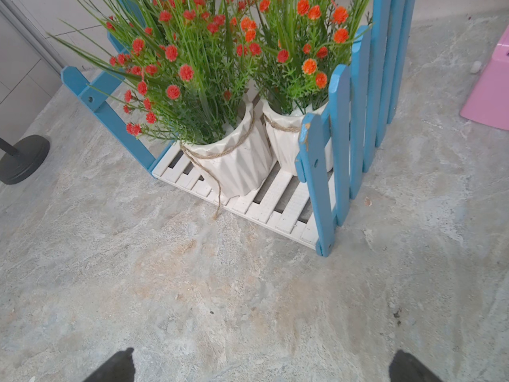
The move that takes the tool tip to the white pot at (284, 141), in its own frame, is one inch to the right, one inch up and eight inches forward.
